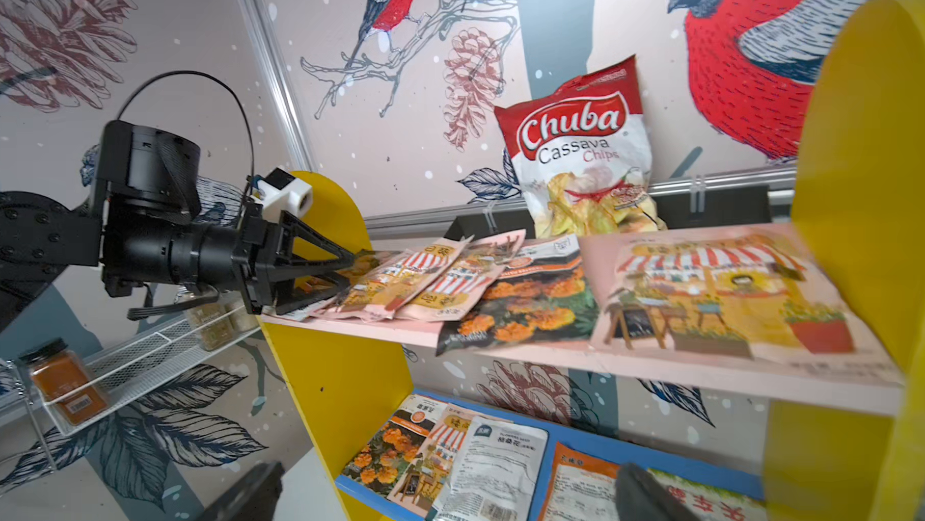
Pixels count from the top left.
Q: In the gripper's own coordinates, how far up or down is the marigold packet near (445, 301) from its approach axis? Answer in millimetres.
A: Down 56 mm.
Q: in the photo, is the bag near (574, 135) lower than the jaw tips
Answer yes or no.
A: No.
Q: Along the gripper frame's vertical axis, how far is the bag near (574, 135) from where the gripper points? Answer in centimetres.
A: Up 5.1 cm.
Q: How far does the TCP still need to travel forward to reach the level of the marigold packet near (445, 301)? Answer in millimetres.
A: Around 194 mm.
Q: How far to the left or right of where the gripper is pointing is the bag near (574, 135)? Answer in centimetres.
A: Right 16.0 cm.
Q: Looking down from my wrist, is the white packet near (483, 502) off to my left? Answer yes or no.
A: No.
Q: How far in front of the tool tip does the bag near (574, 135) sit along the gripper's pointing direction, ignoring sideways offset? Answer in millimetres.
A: Around 395 mm.
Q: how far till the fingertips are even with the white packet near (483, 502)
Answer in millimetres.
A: Around 192 mm.
